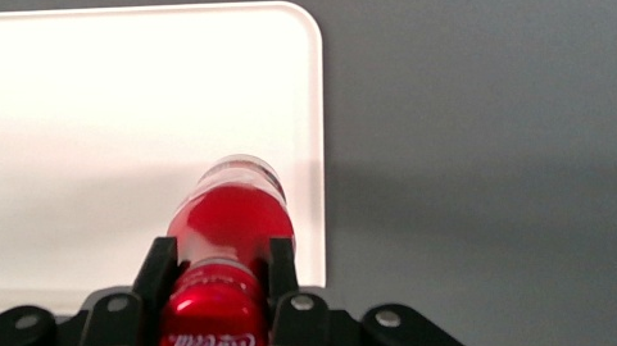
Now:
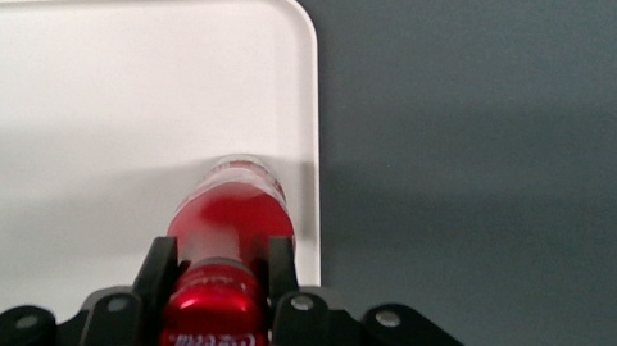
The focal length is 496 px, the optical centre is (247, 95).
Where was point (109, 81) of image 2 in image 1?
[171, 68]
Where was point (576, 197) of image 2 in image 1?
[520, 160]
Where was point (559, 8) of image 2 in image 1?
[501, 16]
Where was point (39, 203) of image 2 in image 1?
[117, 158]
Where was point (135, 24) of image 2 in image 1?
[191, 28]
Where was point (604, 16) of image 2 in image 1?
[535, 22]
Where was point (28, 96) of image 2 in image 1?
[113, 79]
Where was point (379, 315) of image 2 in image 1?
on the gripper
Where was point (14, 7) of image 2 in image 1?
[106, 15]
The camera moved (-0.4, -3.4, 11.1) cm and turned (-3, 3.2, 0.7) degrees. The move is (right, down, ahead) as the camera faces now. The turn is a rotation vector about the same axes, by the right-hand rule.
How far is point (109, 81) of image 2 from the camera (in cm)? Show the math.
Same point in image 1: (171, 68)
Lens distortion: small
Corrected for the turn = (171, 68) rotated by (3, -3.2, -0.7) degrees = (141, 43)
Disparity in y = 43 - 81 = -38 px
Pixels from centre = 43 - 95 = -52 px
Depth = (focal length × move down - pixels from centre × move ahead) / disparity = (496 × (-3.4) - (-52) × 11.1) / (-38) = (-1686.4 - (-577.2)) / (-38) = -1109.2 / (-38) = 29.2 cm
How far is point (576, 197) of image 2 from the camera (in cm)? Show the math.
Same point in image 1: (520, 160)
Lens distortion: small
Corrected for the turn = (520, 160) rotated by (3, -3.2, -0.7) degrees = (484, 129)
Disparity in x = 484 - 576 = -92 px
Pixels from centre = 484 - 247 = 237 px
Depth = (focal length × move right - pixels from centre × move ahead) / disparity = (496 × (-0.4) - 237 × 11.1) / (-92) = (-198.4 - 2630.7) / (-92) = -2829.1 / (-92) = 30.8 cm
